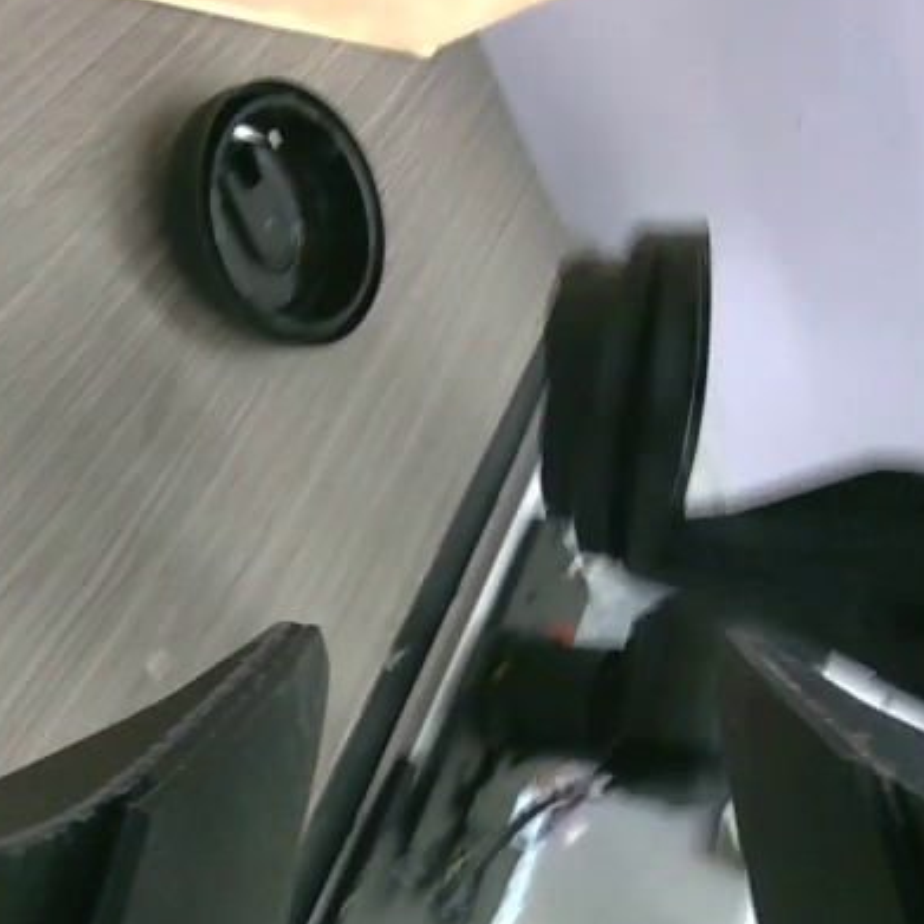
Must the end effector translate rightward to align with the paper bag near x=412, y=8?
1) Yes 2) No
2)
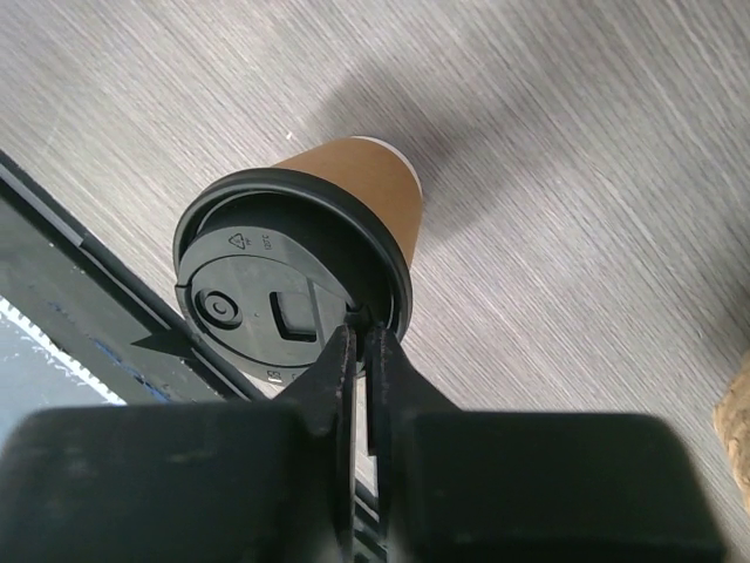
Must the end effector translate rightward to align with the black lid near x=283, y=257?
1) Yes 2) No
2)
